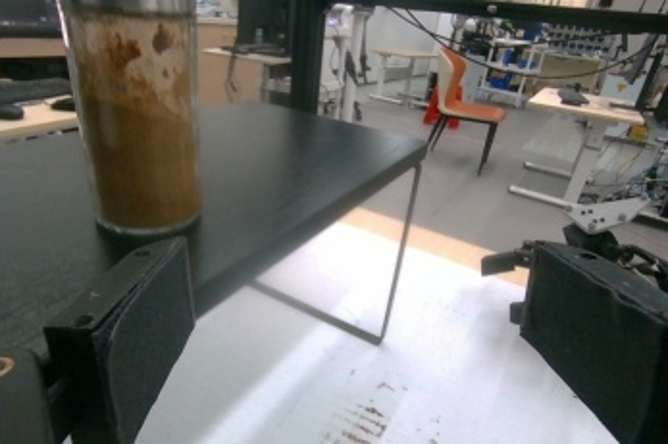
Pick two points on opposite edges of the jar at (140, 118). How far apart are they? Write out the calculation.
Actual size ≈ 4.3 cm
Opposite edges: (80, 120), (196, 117)
Size in pixels = √((196 − 80)² + (120 − 117)²) = 116 px
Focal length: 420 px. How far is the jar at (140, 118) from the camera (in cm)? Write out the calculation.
Distance = focal length × actual size ÷ size in pixels = 420 × 4.3 ÷ 116 = 15.6 cm
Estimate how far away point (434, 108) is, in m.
4.087
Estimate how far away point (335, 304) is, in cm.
50.0
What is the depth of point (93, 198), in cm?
17.6
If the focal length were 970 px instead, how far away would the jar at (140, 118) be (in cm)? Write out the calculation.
Distance = focal length × actual size ÷ size in pixels = 970 × 4.3 ÷ 116 = 36.0 cm
